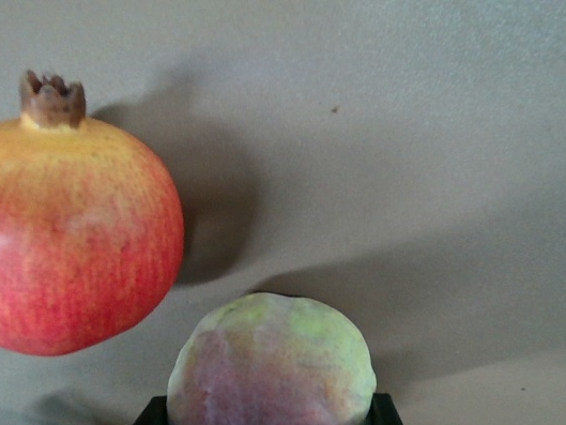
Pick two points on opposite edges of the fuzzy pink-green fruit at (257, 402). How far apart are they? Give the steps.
Real size ≈ 6.8 cm
Edge pixels: (167, 389), (366, 418)
Size in the image = √((366 - 167)² + (418 - 389)²) = 201 px
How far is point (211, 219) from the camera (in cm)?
16.6
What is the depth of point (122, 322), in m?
0.126
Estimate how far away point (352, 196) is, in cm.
15.6
